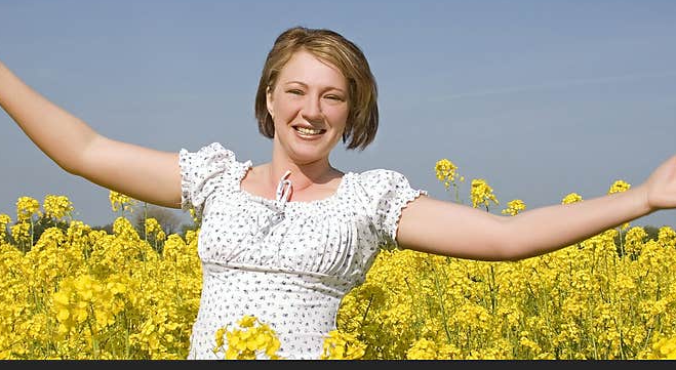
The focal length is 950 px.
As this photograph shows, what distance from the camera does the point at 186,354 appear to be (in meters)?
4.17

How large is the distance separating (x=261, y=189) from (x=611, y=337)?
224 centimetres

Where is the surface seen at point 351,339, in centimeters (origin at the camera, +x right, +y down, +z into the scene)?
(4, 48, 294)

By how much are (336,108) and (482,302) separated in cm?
292

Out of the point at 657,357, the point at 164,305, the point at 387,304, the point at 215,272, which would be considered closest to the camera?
the point at 657,357

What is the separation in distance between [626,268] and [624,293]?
1611 millimetres

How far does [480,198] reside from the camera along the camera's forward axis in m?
6.73

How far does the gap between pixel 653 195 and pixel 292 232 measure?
1231 mm

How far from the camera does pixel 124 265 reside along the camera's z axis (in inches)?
279

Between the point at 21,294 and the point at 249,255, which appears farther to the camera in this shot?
the point at 21,294

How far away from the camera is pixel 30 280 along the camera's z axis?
621 centimetres

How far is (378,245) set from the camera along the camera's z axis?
11.9 ft

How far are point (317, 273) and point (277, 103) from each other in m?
0.68

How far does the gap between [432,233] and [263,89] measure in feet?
3.08

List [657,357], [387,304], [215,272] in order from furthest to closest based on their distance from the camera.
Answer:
1. [387,304]
2. [215,272]
3. [657,357]

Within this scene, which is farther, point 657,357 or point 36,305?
point 36,305

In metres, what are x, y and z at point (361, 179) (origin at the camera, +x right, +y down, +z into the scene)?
(0.09, -0.02, 3.63)

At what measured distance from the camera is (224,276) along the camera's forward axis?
3.45 m

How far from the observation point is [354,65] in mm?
3600

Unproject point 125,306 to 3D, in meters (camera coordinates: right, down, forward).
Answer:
(-0.74, 0.43, 3.33)

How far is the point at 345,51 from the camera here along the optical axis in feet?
11.8

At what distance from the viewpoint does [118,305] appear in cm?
308
